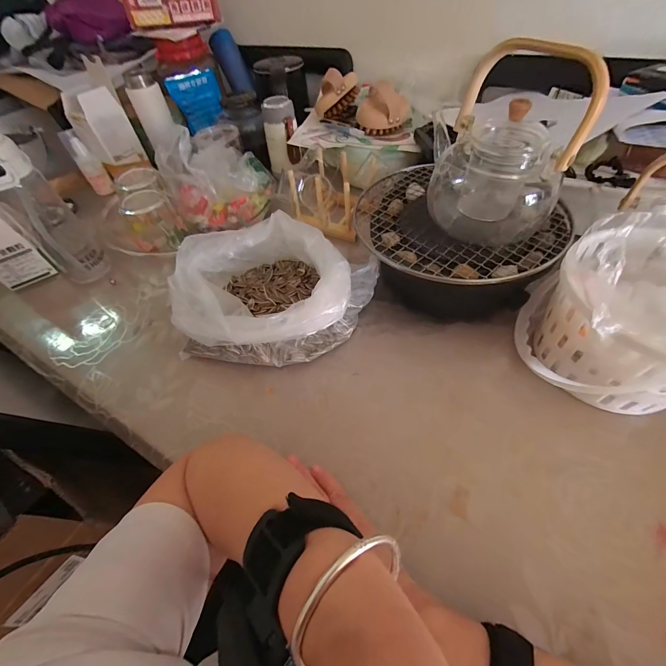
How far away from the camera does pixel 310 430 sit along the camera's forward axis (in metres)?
0.348

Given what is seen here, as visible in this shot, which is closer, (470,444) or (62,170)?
(470,444)

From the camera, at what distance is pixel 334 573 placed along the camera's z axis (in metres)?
0.128

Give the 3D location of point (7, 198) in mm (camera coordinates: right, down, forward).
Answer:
(-475, -196, 460)

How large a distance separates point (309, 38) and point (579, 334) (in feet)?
3.378

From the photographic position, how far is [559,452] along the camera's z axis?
1.049ft

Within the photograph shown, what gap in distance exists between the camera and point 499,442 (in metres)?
0.324

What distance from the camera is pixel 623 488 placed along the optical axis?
0.987ft

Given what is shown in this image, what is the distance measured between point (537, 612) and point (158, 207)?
0.713 meters

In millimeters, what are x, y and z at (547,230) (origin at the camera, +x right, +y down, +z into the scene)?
(270, -128, 395)

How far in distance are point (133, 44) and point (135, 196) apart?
2.098 feet

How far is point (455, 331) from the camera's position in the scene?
423 millimetres

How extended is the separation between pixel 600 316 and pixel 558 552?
204 millimetres

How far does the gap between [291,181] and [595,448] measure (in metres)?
0.558

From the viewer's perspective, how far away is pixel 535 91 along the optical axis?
61.2cm

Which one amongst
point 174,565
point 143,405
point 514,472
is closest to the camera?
point 174,565

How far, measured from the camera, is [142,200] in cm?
59.4

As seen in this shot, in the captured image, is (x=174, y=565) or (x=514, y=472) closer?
(x=174, y=565)

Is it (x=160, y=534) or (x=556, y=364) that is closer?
(x=160, y=534)

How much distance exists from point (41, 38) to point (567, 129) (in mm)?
1476

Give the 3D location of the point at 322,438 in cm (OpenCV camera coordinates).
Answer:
(-1.2, 11.4, 34.2)

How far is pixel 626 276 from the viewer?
368mm

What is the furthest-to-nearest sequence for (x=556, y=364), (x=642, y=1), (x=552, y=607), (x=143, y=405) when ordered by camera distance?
(x=642, y=1)
(x=143, y=405)
(x=556, y=364)
(x=552, y=607)
